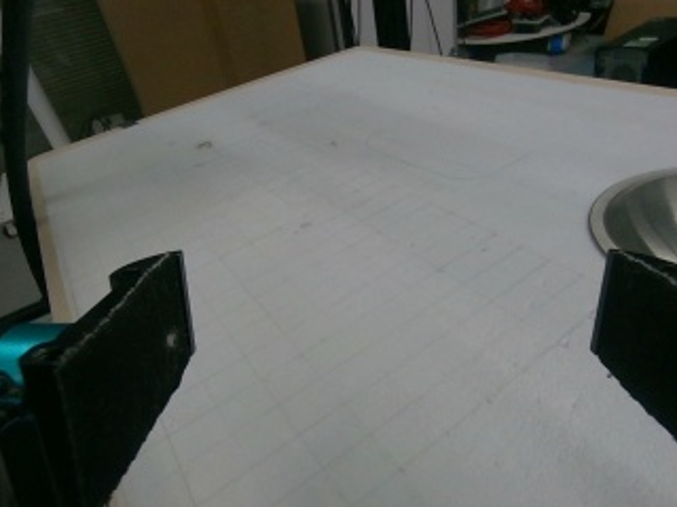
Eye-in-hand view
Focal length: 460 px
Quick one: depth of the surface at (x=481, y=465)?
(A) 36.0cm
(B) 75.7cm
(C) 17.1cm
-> (C) 17.1cm
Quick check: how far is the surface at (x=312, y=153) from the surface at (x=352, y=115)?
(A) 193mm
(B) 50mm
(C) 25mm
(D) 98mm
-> (D) 98mm
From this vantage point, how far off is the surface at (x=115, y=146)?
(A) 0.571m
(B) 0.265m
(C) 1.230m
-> (A) 0.571m
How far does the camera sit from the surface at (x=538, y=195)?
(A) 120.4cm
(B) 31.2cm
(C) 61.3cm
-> (B) 31.2cm
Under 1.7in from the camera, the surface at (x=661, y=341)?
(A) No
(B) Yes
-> (A) No
